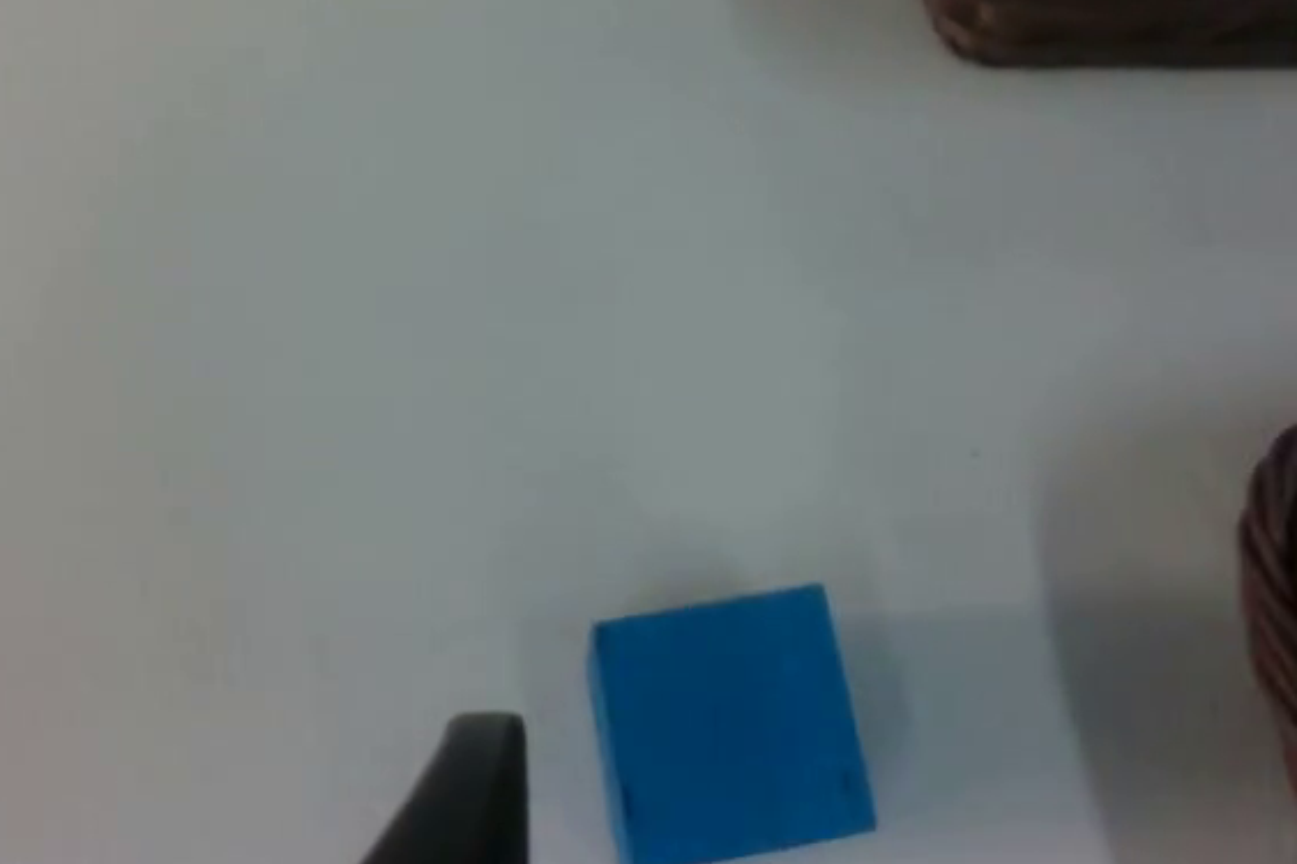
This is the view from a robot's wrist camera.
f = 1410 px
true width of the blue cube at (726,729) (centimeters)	5.0
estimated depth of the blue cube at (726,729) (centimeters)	28.1
